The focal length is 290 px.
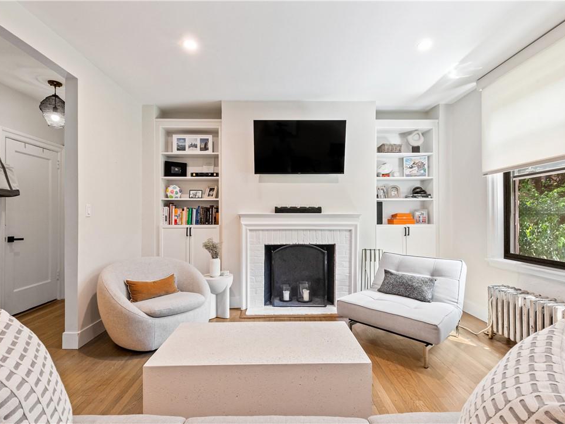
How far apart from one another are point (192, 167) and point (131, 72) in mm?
1408

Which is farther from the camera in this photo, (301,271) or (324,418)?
(301,271)

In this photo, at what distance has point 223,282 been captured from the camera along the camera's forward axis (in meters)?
3.24

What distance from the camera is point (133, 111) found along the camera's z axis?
359 cm

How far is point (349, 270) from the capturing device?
12.0ft

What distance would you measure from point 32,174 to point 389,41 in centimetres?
422

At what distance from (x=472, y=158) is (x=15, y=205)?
5.31 metres

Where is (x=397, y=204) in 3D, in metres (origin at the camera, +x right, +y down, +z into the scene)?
(1.63, -0.10, 4.13)

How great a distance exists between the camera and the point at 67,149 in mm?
2586

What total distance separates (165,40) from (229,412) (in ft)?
8.73

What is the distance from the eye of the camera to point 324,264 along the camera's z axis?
3.76 meters

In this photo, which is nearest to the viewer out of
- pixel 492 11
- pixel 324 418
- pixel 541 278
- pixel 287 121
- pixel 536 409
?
pixel 536 409

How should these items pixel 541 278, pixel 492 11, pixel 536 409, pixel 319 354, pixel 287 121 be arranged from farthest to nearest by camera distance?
pixel 287 121
pixel 541 278
pixel 492 11
pixel 319 354
pixel 536 409

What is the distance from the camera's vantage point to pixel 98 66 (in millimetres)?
2826

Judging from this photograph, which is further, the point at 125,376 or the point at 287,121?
the point at 287,121

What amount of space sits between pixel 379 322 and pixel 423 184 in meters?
2.37

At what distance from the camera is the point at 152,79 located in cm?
309

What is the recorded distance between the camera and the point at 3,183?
2.94m

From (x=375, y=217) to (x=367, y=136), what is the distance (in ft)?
3.43

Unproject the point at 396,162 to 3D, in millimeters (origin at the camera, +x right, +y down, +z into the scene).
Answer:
(1606, -700, 4130)

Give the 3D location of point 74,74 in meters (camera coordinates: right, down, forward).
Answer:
(-1.81, -1.20, 2.54)

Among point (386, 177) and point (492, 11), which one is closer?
point (492, 11)

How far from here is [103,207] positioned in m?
2.94
